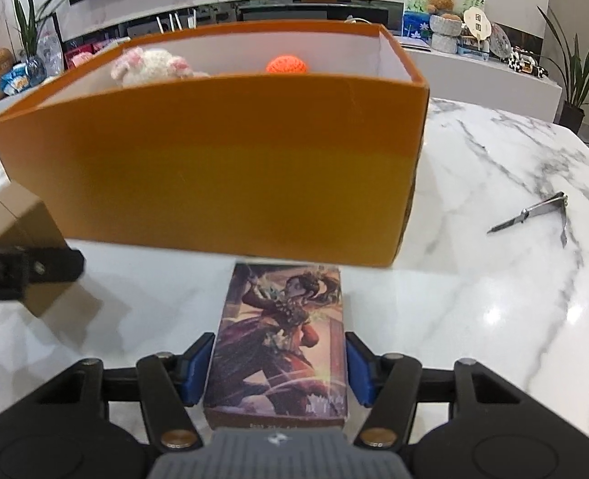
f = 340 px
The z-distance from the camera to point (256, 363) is 4.7in.
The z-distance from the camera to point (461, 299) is 7.7in.
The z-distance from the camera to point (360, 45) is 11.5in.
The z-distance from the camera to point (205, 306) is 7.7in.
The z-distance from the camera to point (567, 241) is 9.1in.
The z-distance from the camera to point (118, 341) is 6.9in.
